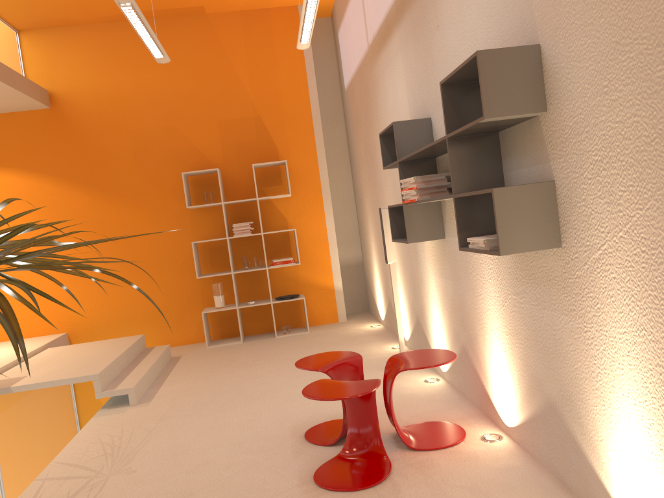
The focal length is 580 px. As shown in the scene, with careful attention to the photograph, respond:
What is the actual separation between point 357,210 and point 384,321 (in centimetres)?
160

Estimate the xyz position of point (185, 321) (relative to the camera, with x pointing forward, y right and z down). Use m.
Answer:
(6.87, -1.76, 0.86)

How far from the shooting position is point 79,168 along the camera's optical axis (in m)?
6.68

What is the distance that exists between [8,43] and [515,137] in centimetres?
599

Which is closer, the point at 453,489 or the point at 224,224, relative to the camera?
the point at 453,489

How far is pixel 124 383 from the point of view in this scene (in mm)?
4750

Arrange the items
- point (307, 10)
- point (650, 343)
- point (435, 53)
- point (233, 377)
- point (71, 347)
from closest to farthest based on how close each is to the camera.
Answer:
point (650, 343) → point (435, 53) → point (307, 10) → point (233, 377) → point (71, 347)

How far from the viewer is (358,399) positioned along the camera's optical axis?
304 centimetres

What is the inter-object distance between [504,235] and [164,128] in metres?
5.42

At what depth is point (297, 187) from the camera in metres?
6.95

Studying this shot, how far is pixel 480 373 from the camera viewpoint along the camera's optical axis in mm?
3423

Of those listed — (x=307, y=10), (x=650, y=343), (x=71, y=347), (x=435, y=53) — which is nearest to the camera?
(x=650, y=343)

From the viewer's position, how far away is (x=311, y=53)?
272 inches

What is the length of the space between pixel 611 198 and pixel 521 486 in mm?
1390

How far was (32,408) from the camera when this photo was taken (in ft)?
18.6

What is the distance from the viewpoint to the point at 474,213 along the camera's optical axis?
2.70m

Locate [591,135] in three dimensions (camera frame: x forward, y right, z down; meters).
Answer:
(1.95, 0.88, -0.39)

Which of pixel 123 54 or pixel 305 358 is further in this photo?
pixel 123 54

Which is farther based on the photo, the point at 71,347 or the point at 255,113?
the point at 255,113

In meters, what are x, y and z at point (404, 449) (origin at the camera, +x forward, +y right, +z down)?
(3.10, 0.39, 1.08)

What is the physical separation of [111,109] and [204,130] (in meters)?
1.09

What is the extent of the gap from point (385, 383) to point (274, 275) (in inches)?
152

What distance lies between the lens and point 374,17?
4.92 meters
